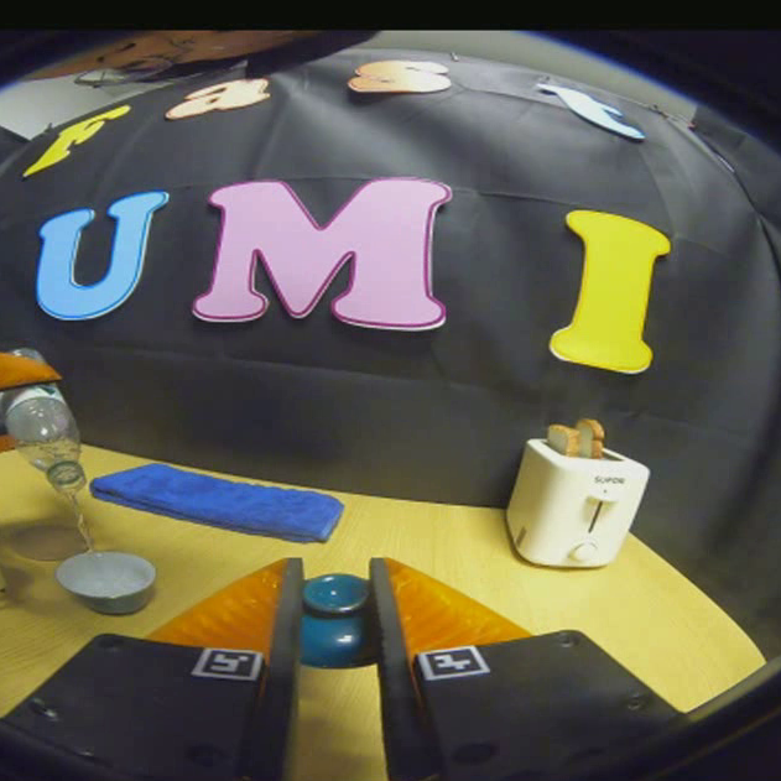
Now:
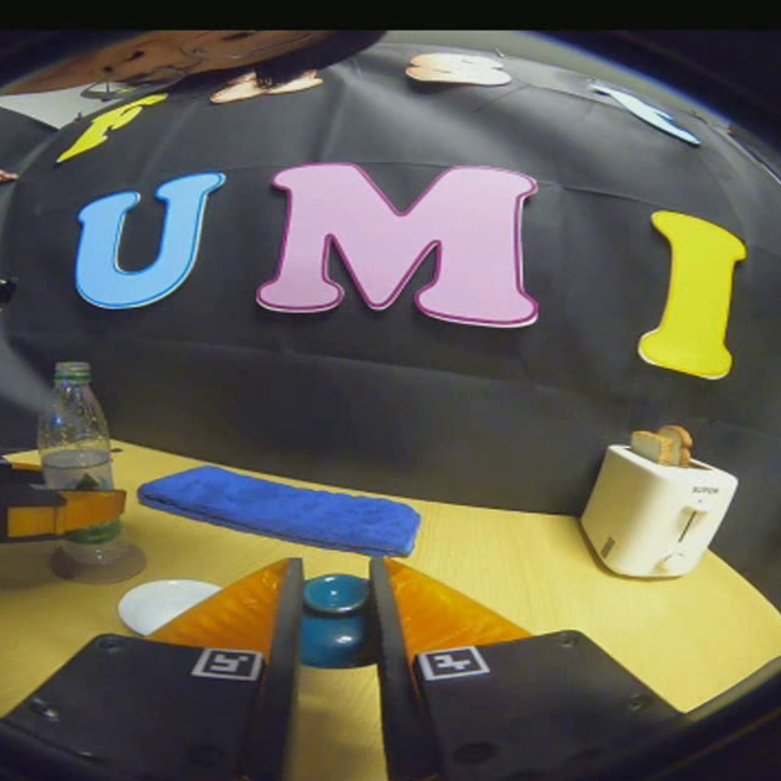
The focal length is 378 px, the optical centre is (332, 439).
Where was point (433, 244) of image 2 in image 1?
[348, 255]
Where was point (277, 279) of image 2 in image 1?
[211, 291]
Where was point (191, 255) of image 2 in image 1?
[137, 270]
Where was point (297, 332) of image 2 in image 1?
[229, 339]
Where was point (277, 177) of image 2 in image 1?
[214, 196]
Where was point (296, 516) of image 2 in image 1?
[228, 506]
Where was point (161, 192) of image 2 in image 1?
[112, 210]
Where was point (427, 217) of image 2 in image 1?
[344, 229]
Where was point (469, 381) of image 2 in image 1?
[383, 381]
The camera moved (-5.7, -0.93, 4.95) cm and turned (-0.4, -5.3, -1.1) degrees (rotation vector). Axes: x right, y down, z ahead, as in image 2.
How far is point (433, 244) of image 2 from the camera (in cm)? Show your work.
Same point in image 1: (348, 255)
Lens distortion: too large to triangulate
Depth by eye ~ 39.7 cm
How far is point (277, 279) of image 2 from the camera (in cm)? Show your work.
Same point in image 1: (211, 291)
Lens distortion: too large to triangulate
Depth by eye ~ 47.2 cm
